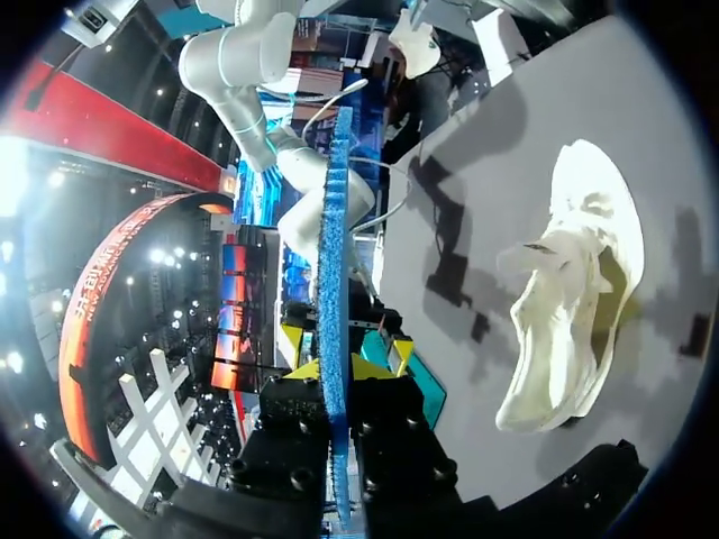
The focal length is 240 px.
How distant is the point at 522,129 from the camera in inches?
9.73

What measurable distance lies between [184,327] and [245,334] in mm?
1814

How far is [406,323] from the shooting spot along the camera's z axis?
692mm

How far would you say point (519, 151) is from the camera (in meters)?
0.27

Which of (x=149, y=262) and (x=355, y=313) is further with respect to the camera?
(x=149, y=262)

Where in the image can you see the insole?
(333, 258)

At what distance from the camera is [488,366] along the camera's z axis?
1.052ft

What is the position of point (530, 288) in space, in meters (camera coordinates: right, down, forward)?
(0.147, 0.016, 0.155)

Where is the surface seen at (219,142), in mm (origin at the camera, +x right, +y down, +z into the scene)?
(-3839, -3679, 5410)

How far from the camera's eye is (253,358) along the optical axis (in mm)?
6148

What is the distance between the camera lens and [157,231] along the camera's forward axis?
3.86 meters

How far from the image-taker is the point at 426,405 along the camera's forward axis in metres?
0.42

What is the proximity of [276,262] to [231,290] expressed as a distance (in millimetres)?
1545

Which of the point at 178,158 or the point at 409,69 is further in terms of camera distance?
the point at 178,158

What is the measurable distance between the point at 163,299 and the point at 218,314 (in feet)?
6.24

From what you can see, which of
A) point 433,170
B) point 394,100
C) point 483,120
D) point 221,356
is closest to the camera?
point 483,120

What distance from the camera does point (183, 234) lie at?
4786 mm

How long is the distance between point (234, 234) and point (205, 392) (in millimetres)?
4941
